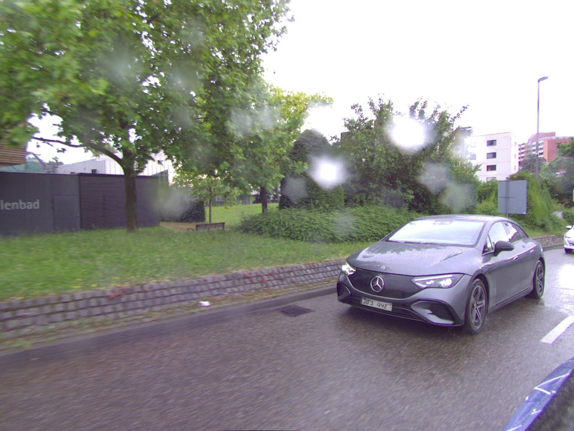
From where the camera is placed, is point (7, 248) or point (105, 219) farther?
point (105, 219)

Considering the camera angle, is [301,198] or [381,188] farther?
[381,188]

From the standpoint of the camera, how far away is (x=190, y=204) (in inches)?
1070

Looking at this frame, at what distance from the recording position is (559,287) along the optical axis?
7951 mm

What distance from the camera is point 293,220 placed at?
10243 millimetres

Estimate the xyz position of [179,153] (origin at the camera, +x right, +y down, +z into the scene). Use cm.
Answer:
(-266, -147, 867)

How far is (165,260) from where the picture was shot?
19.7ft

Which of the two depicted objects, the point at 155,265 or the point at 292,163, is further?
the point at 292,163

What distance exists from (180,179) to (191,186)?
1.26 m

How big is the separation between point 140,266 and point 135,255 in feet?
2.58

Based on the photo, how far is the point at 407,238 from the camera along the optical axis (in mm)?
6086

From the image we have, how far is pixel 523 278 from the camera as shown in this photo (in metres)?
6.03

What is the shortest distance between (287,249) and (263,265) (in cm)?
161

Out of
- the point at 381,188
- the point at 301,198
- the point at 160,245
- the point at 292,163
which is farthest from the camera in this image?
the point at 381,188

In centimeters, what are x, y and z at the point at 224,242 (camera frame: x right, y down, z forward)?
(-150, 63, 848)

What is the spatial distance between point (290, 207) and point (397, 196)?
5636 millimetres

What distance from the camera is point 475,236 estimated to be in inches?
254

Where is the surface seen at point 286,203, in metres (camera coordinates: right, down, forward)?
(-0.04, -0.40, 11.75)

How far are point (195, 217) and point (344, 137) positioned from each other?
49.7 ft

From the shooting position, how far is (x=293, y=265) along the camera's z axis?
717 centimetres

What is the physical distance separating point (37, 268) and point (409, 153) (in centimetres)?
1190

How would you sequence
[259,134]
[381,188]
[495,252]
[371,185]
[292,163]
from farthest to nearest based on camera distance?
[381,188] > [371,185] > [292,163] > [259,134] > [495,252]

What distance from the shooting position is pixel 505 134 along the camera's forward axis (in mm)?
82335
